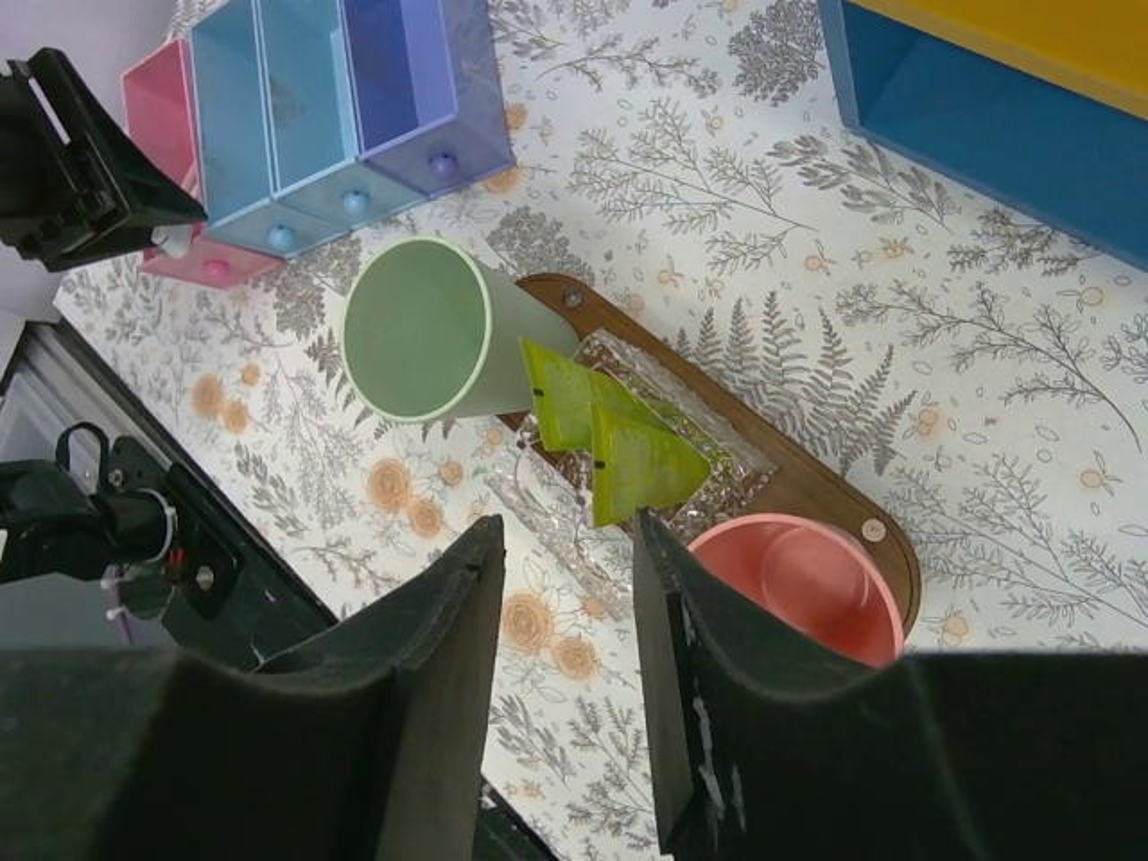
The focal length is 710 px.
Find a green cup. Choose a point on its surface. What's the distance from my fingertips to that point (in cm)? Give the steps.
Where the fingertips would meet: pixel (568, 529), depth ≈ 14.9 cm
Green cup: pixel (436, 321), depth ≈ 39.5 cm
Forward = object depth - fingertip depth = 39.5 - 14.9 = 24.6 cm
Right of the fingertips ≈ -7.6 cm
Down from the fingertips ≈ -8.4 cm
Total distance = sqrt(forward^2 + right^2 + down^2) = sqrt(24.6^2 + (-7.6)^2 + (-8.4)^2) = 27.1 cm
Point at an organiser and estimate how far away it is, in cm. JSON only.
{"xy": [156, 85], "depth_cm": 57.3}
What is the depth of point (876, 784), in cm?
3.6
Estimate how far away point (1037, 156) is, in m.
0.34
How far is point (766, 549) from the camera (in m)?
0.37
